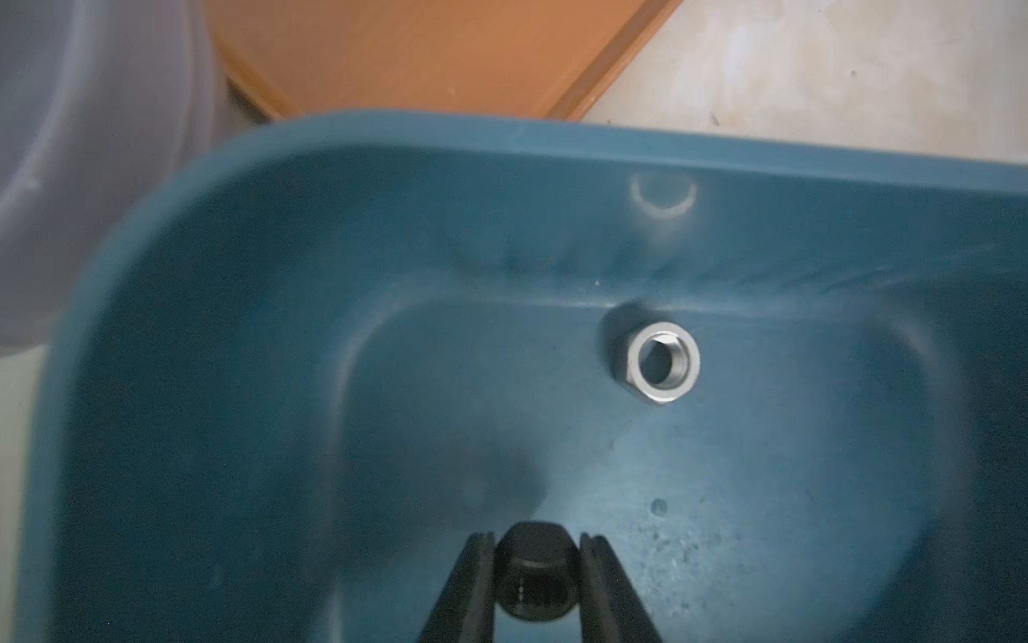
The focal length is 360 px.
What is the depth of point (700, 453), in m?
0.121
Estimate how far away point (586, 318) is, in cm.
11.7
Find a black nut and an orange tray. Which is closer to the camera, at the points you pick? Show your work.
Black nut: pixel (537, 552), depth ~ 8.2 cm
Orange tray: pixel (530, 59), depth ~ 11.9 cm
Comparison: 8.2 < 11.9
Closer to the camera: black nut
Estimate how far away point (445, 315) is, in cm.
11.3
